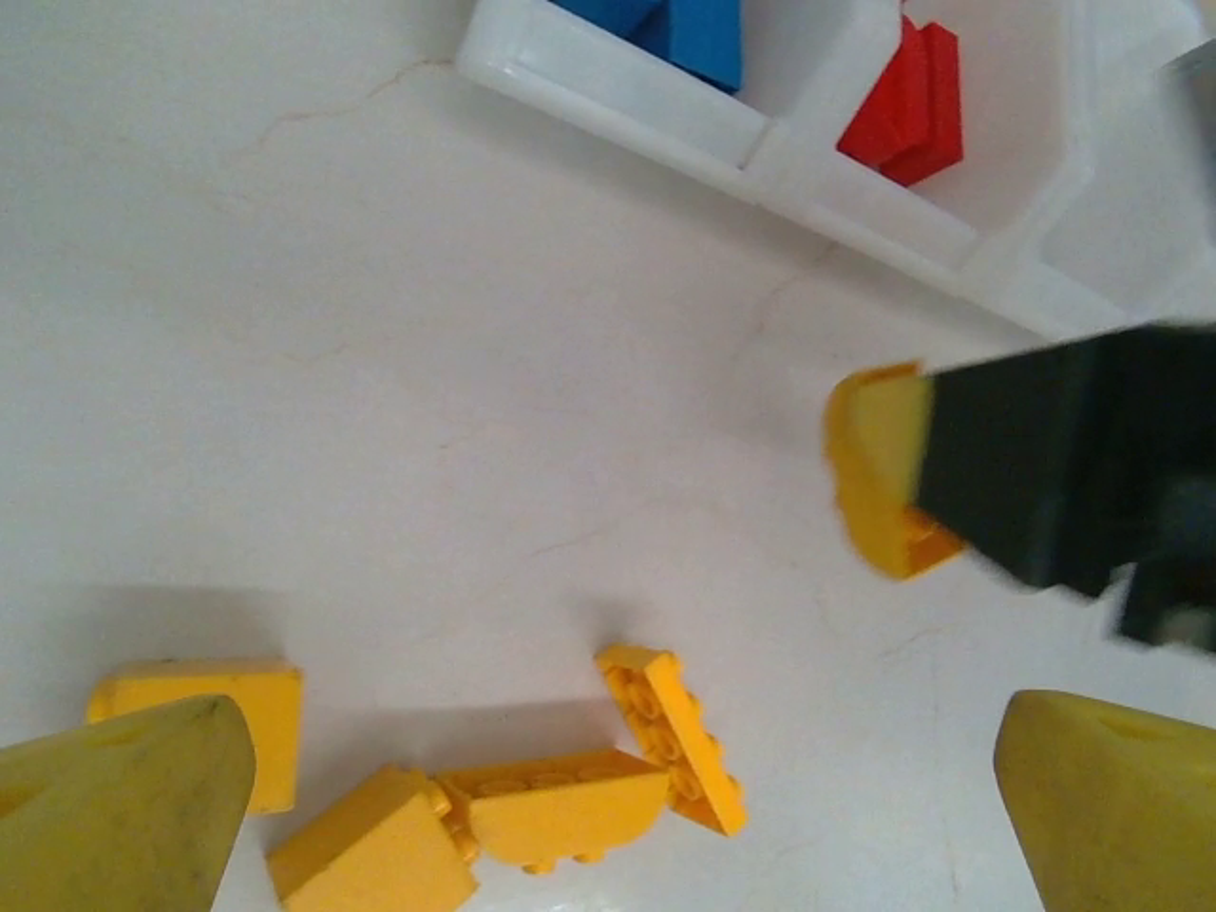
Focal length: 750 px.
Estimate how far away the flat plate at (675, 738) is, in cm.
23.3
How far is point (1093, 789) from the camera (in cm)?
7.6
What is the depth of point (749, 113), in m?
0.257
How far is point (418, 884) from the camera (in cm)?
18.3
